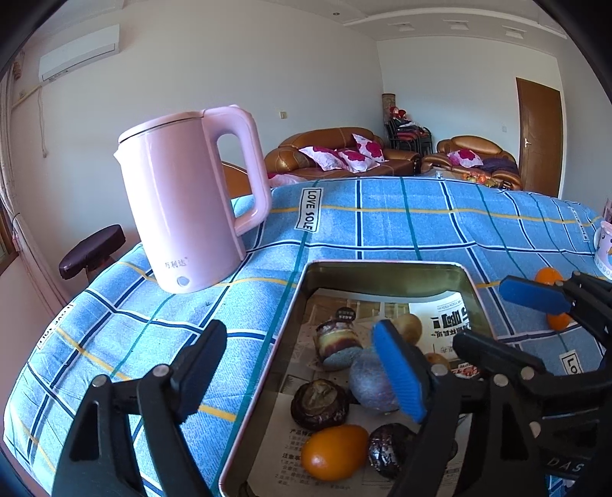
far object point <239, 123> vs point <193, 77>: point <193, 77>
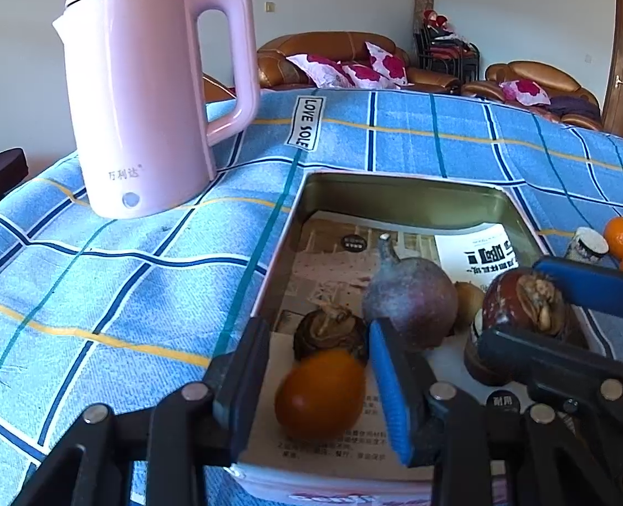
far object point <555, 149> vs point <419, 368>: point <555, 149>
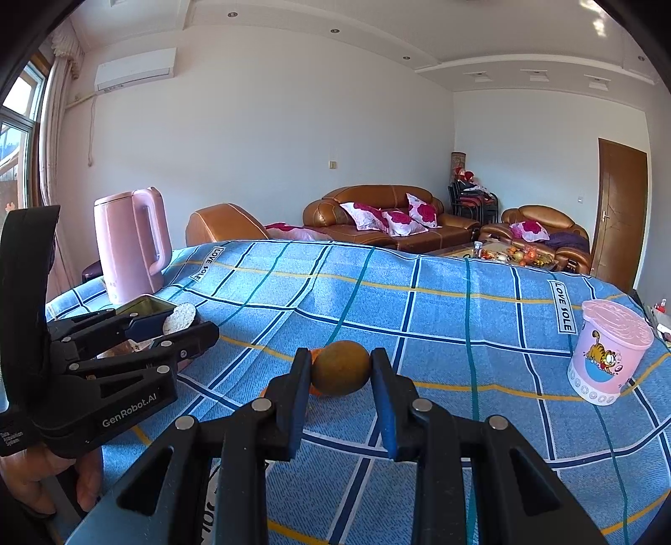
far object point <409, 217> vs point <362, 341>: point <409, 217>
